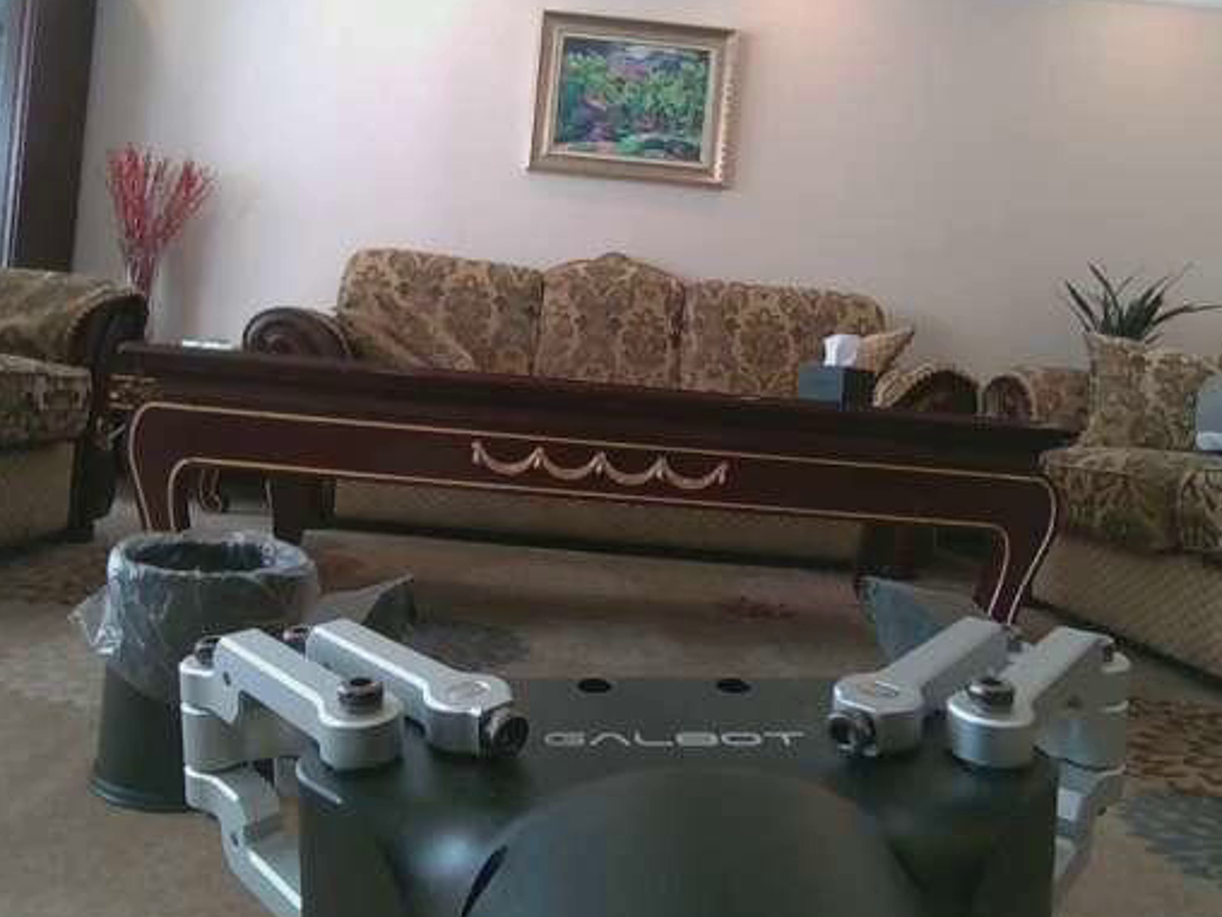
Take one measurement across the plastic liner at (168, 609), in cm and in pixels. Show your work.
Actual size ≈ 25.4 cm
Endpoints: (101, 654), (276, 539)
Size in the image = √((276 - 101)² + (654 - 539)²) = 209 px
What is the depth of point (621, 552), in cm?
287.6
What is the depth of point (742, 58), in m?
3.80
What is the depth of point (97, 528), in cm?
249.8
